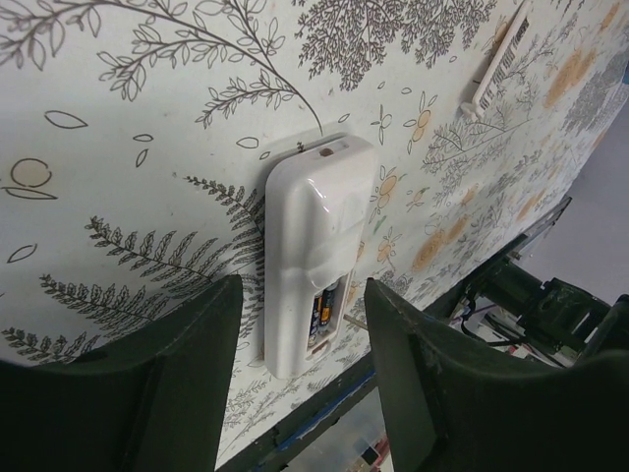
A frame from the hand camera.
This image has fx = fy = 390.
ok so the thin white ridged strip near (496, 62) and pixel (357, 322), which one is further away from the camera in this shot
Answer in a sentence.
Of the thin white ridged strip near (496, 62) and pixel (357, 322), the more distant from the viewpoint is pixel (357, 322).
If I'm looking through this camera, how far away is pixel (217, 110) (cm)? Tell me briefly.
Pixel (217, 110) appears at a camera distance of 10.7 cm.
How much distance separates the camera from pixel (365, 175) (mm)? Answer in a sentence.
Relative to the camera, pixel (365, 175) sits at a depth of 141 mm.
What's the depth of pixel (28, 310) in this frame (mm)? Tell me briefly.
Pixel (28, 310) lies at roughly 102 mm from the camera.
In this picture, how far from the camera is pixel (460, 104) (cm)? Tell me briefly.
Pixel (460, 104) has a depth from the camera of 20.5 cm.
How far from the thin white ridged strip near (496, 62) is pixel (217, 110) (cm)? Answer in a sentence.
Going straight from pixel (217, 110) to the thin white ridged strip near (496, 62) covers 15.7 cm.
